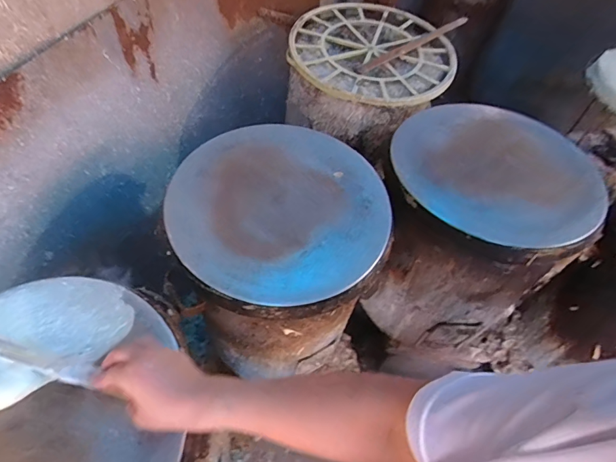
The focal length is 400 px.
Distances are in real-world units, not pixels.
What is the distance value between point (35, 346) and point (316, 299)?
1.233 ft

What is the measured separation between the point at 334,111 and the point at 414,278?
0.414 meters

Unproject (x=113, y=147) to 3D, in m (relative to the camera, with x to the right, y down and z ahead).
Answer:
(-0.454, -0.194, 0.893)

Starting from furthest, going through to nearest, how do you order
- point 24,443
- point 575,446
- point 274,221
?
1. point 274,221
2. point 24,443
3. point 575,446

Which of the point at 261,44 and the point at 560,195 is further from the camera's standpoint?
the point at 261,44

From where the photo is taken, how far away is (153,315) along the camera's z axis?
53.6 centimetres

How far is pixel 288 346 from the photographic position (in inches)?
30.36

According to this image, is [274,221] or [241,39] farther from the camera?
[241,39]

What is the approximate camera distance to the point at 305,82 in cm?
98.9

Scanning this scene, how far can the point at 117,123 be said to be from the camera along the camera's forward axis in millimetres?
880

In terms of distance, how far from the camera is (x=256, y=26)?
1.155 metres

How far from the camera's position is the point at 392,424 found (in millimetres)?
365

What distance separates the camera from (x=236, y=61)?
1.151 m

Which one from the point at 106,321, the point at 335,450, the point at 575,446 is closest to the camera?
the point at 575,446

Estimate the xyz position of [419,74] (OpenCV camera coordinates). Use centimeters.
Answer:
(27.1, -38.6, 100.3)

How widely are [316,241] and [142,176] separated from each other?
60.3 centimetres

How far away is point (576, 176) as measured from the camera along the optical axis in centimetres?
79.2

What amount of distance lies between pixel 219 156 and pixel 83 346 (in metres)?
0.382

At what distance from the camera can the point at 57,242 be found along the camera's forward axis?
0.825m

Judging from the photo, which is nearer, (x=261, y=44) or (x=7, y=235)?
(x=7, y=235)

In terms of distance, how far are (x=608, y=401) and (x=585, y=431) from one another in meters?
0.018

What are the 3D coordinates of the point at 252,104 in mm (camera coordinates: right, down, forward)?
(-181, -407, 1263)

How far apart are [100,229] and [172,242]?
431mm
